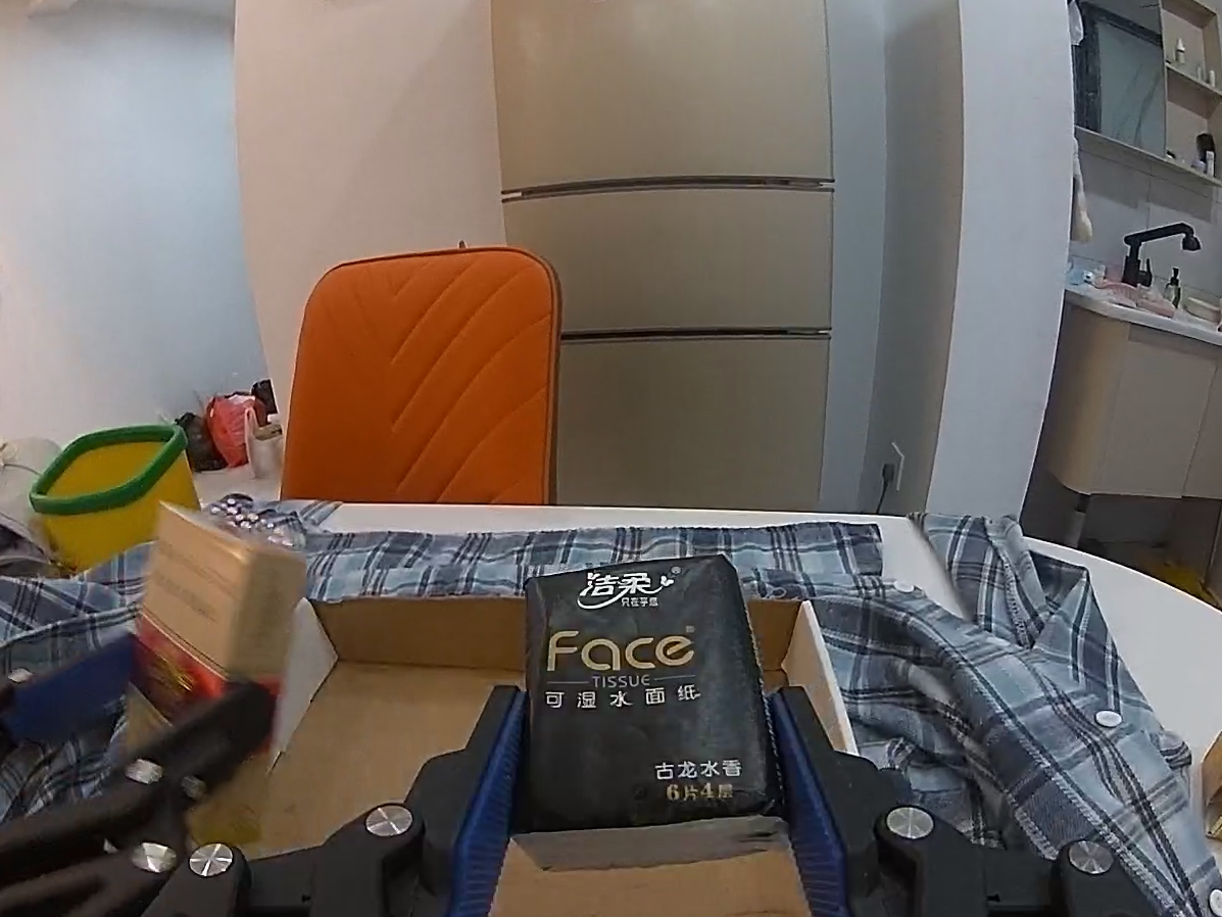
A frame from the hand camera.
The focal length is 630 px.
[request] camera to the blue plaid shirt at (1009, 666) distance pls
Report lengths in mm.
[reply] Its depth is about 232 millimetres.
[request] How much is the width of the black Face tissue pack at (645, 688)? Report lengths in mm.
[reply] That'd be about 44 millimetres.
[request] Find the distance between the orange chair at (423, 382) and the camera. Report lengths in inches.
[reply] 19.4 inches or so.
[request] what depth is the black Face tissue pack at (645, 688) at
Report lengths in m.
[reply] Around 0.115 metres.
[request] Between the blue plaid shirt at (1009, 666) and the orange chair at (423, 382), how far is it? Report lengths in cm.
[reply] About 46.8 centimetres.
